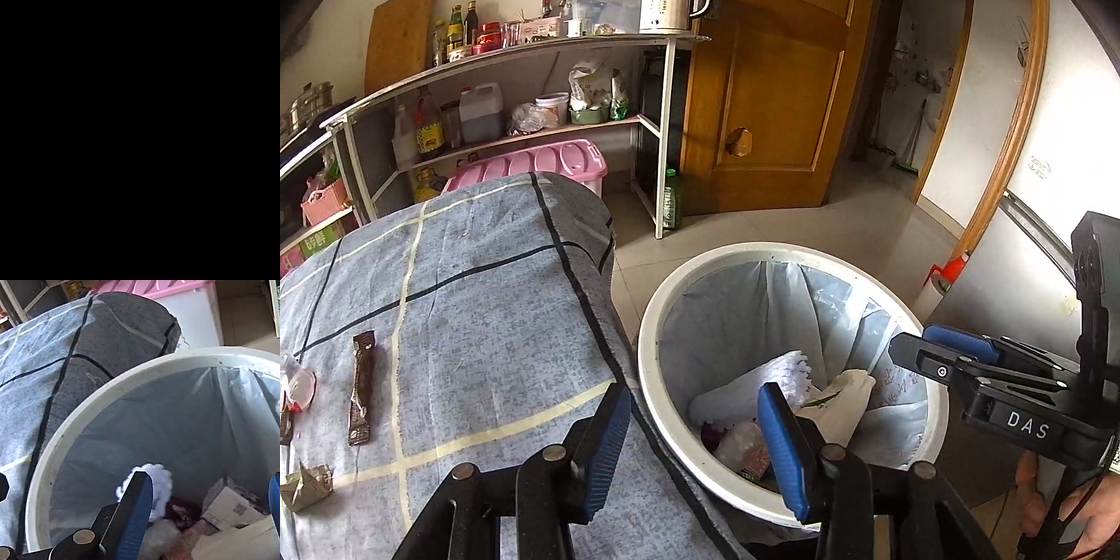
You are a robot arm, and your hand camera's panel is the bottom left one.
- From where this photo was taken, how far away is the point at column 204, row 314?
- 93.1cm
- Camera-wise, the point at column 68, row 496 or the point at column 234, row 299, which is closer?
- The point at column 68, row 496
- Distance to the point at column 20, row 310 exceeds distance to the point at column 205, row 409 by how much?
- 85.7cm
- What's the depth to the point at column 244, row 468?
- 28.4cm
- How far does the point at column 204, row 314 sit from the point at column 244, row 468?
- 77.1cm
